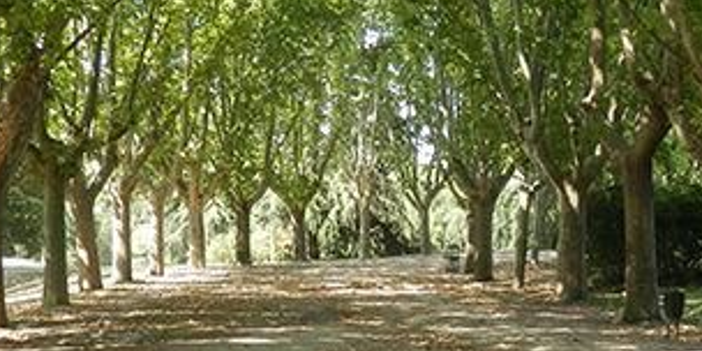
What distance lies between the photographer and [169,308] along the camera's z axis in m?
23.0

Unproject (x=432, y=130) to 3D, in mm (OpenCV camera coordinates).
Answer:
(2533, -1390, 35539)

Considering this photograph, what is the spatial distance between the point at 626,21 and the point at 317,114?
106 ft

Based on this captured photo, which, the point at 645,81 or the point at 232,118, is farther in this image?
the point at 232,118

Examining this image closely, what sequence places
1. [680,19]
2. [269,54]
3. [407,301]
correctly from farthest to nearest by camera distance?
1. [269,54]
2. [407,301]
3. [680,19]

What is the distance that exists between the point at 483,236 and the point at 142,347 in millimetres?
16773

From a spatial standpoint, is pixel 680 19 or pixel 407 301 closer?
pixel 680 19

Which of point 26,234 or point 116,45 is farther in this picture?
point 26,234

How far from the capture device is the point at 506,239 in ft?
190

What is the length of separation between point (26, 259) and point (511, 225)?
25.4 m

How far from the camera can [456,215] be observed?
60.2 metres

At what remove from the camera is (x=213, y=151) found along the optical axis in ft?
133

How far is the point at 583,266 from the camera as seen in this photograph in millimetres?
23643

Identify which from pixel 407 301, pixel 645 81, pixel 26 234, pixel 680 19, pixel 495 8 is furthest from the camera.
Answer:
pixel 26 234

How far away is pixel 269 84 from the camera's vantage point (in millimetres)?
40771

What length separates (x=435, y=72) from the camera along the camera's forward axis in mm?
34099

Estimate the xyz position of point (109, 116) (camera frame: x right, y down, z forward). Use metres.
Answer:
(-5.49, -1.35, 26.98)

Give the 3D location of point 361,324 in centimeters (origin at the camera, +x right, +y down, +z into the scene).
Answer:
(18, 248, 1931)

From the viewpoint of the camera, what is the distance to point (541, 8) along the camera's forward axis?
22588 mm

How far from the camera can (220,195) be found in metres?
53.4

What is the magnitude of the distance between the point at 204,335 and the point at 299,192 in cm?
3037

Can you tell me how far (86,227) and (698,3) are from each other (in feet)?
56.7

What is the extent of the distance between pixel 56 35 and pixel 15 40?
2.35 ft
